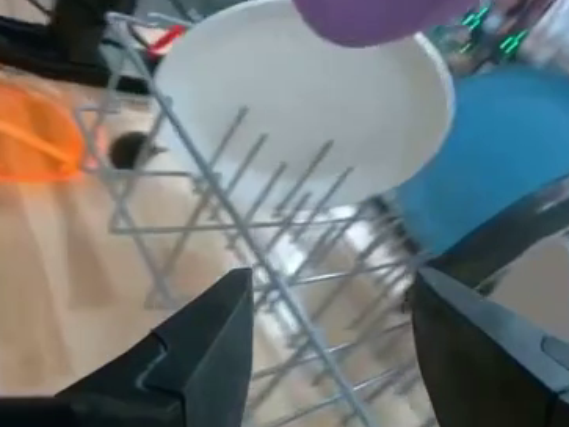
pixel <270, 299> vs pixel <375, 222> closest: Pixel <270, 299>
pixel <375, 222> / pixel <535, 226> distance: 0.309 m
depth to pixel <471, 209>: 0.589 m
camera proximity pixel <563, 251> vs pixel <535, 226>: Pixel <563, 251>
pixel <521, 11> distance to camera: 3.476 m
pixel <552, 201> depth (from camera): 0.354 m
